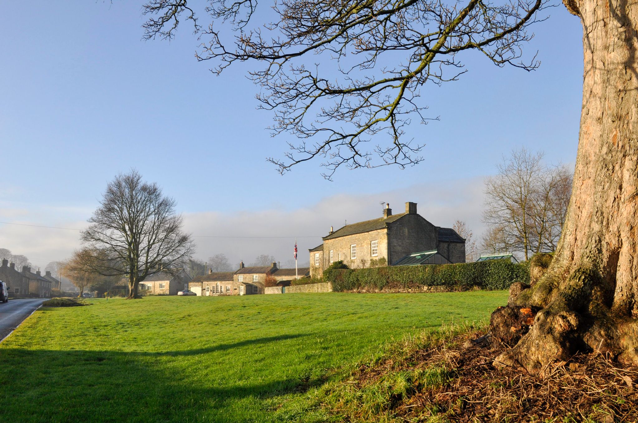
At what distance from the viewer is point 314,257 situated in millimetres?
59375

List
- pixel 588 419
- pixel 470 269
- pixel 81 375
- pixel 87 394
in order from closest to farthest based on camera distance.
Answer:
pixel 588 419 < pixel 87 394 < pixel 81 375 < pixel 470 269

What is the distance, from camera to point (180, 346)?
12805 millimetres

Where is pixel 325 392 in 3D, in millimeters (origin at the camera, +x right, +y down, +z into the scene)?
(110, 2888, 6715)

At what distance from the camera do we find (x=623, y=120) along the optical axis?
5.16m

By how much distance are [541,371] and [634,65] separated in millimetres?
3873

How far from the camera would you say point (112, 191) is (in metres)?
47.9

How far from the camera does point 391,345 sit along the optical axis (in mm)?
8039

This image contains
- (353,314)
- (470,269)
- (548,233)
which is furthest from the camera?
(548,233)

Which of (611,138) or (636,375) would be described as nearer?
(636,375)

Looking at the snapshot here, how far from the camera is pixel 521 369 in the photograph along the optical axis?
493cm

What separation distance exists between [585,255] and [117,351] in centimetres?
1245

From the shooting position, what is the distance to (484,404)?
4578mm

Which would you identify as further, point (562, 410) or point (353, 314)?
point (353, 314)

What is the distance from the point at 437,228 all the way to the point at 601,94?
146 feet

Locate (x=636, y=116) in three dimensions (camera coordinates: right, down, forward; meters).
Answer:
(3.84, -1.15, 5.07)

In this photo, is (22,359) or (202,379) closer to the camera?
(202,379)

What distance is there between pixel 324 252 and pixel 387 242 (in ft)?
44.5

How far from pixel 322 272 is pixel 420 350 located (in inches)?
1878

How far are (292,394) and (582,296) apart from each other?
4.59 meters

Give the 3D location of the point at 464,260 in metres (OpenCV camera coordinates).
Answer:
(17.10, 5.71, 49.44)

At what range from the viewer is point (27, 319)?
21.6m

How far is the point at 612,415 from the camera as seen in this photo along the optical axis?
12.3 ft
